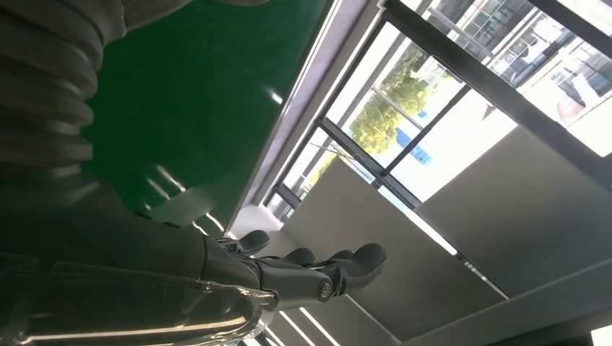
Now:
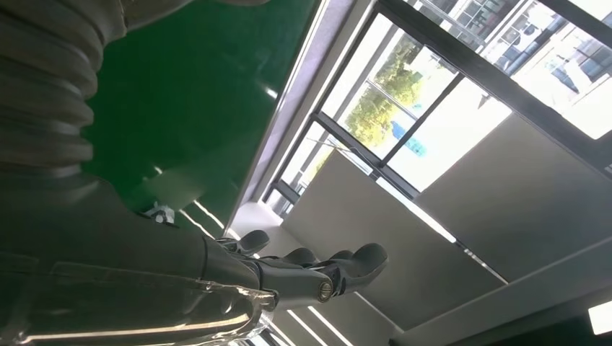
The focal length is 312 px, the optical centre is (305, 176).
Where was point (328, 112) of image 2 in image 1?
[332, 118]
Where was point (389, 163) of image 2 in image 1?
[392, 172]
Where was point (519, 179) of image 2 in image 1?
[523, 192]
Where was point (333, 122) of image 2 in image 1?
[337, 128]
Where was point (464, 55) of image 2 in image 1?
[470, 65]
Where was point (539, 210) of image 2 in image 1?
[542, 225]
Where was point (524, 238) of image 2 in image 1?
[526, 252]
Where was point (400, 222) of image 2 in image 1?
[401, 231]
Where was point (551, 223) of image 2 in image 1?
[555, 237]
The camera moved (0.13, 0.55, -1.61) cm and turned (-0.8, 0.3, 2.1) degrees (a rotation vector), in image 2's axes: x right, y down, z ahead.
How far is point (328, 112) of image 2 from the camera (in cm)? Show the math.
Match in image 1: (332, 118)
Lens distortion: small
Corrected for the turn = (332, 118) rotated by (0.8, -0.3, -2.1) degrees = (328, 113)
Disparity in y = 113 − 112 = 1 px, too small to triangulate
Depth by eye ≈ 324.9 cm
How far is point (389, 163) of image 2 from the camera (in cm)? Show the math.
Match in image 1: (392, 172)
Lens distortion: small
Corrected for the turn = (392, 172) rotated by (0.8, -0.3, -2.1) degrees = (390, 164)
Disparity in x = 390 − 389 = 1 px, too small to triangulate
Depth by eye ≈ 306.9 cm
